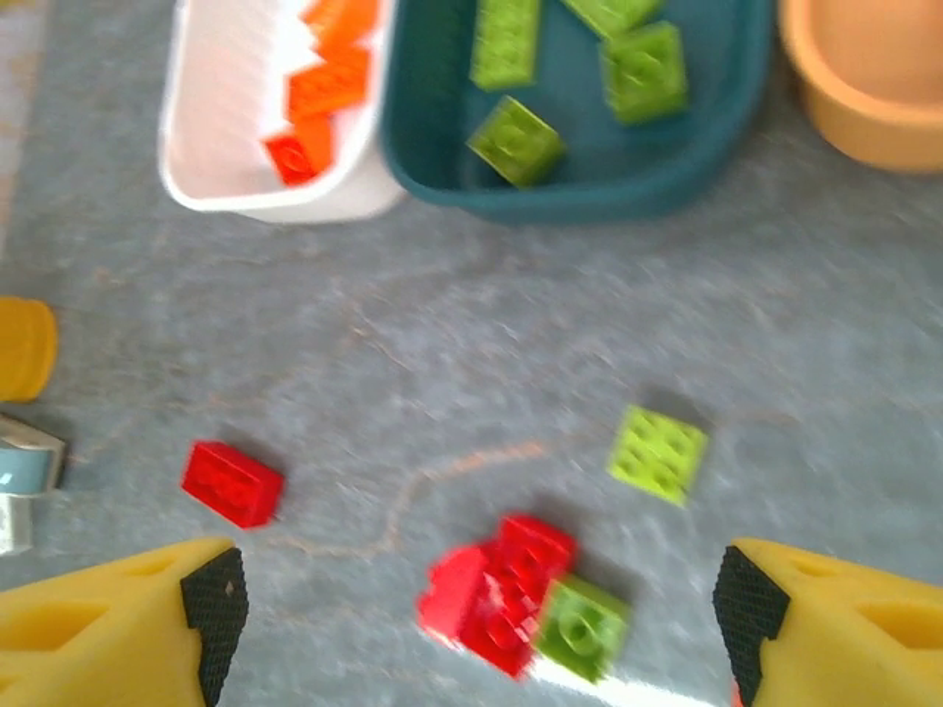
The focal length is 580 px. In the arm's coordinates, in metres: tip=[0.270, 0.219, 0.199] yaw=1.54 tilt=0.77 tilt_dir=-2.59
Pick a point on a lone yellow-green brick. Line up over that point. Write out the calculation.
Lone yellow-green brick: at (659, 451)
Spot straight below the gripper: (666, 494)
Gap right in the image ≈ -0.002 m
Gap up in the image ≈ 0.017 m
Image right, in the arm's axes = (cos(yaw), sin(yaw)) = (cos(1.54), sin(1.54)) = (0.031, 1.000)
Image up, in the arm's axes = (-sin(yaw), cos(yaw)) = (-1.000, 0.031)
Move = gap right × image right + gap up × image up = -0.002 × (0.031, 1.000) + 0.017 × (-1.000, 0.031) = (-0.017, -0.001) m
Target = tip + move = (0.270, 0.219) + (-0.017, -0.001) = (0.253, 0.218) m
Distance to move = √((-0.017)² + (-0.001)²) = 0.017 m
Lined up before moving (within 0.02 m)? 0.017 < 0.02, so yes
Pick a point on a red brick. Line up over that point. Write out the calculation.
Red brick: at (230, 482)
Spot straight below the gripper: (666, 494)
Gap right in the image ≈ -0.252 m
Gap up in the image ≈ -0.003 m
Image right, in the arm's axes = (cos(yaw), sin(yaw)) = (cos(1.54), sin(1.54)) = (0.031, 1.000)
Image up, in the arm's axes = (-sin(yaw), cos(yaw)) = (-1.000, 0.031)
Move = gap right × image right + gap up × image up = -0.252 × (0.031, 1.000) + (-0.003) × (-1.000, 0.031) = (-0.005, -0.252) m
Target = tip + move = (0.270, 0.219) + (-0.005, -0.252) = (0.265, -0.033) m
Distance to move = √((-0.005)² + (-0.252)²) = 0.252 m
Lined up before moving (within 0.02 m)? 0.252 ≥ 0.02, so no
